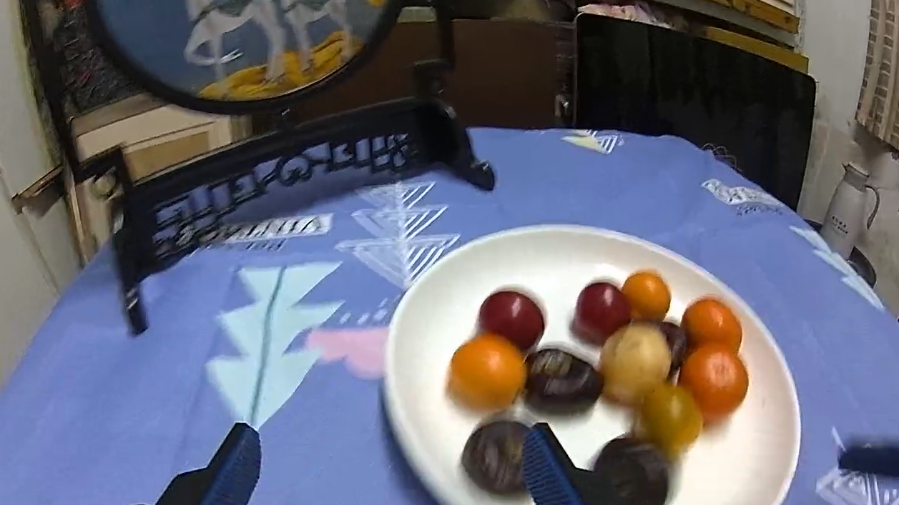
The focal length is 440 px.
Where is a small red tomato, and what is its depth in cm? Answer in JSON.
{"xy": [509, 315], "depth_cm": 23.7}
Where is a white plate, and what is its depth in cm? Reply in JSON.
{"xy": [732, 482], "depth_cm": 17.0}
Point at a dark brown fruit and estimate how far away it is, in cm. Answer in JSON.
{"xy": [565, 383], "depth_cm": 21.4}
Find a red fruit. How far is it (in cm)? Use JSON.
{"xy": [601, 308], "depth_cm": 24.3}
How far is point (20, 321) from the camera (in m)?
0.945
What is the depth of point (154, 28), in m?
0.261
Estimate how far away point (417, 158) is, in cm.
48.2
